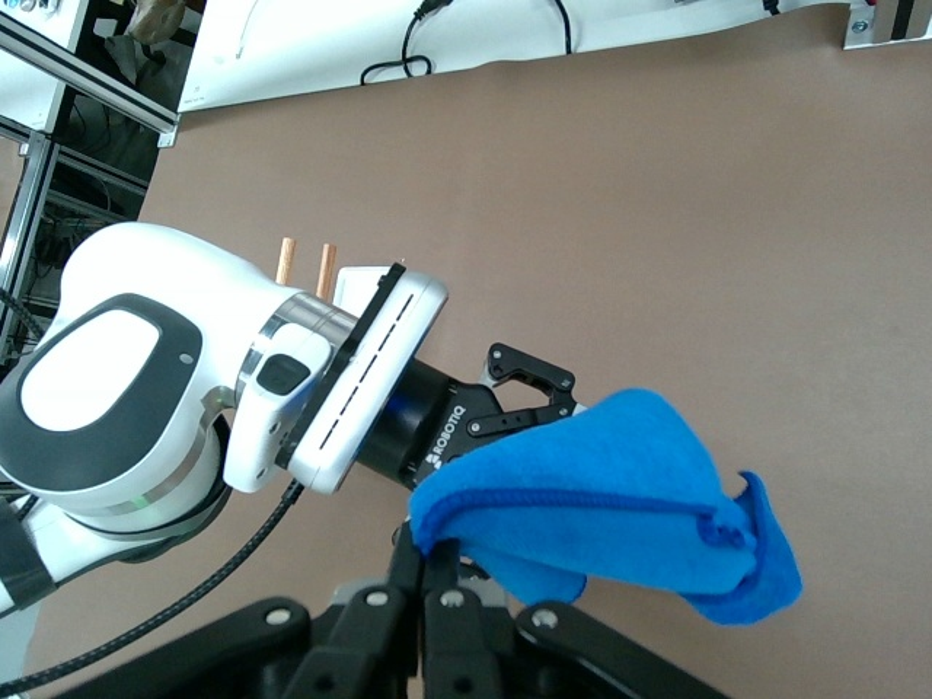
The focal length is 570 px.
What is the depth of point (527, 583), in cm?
16.3
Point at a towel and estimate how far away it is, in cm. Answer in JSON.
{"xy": [609, 494], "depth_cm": 14.9}
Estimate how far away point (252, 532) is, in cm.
81.7
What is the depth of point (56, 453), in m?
0.259
